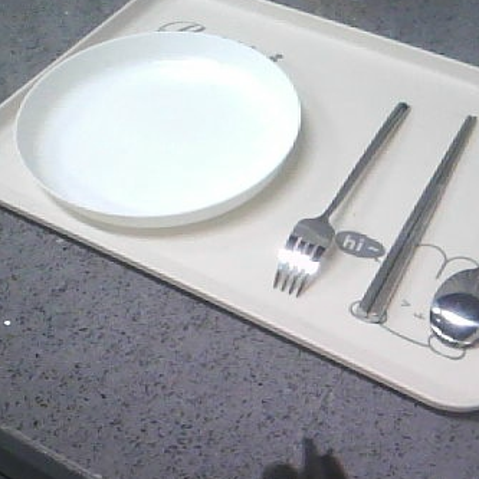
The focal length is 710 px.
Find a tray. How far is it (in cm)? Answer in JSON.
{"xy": [350, 75], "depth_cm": 51.8}
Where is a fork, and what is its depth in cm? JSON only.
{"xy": [308, 240], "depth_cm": 40.9}
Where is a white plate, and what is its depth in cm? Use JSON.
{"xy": [151, 130], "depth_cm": 47.9}
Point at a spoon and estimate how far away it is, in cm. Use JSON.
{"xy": [465, 309], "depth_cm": 38.9}
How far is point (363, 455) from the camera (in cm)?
34.9
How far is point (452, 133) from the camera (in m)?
0.484
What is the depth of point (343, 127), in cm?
48.6
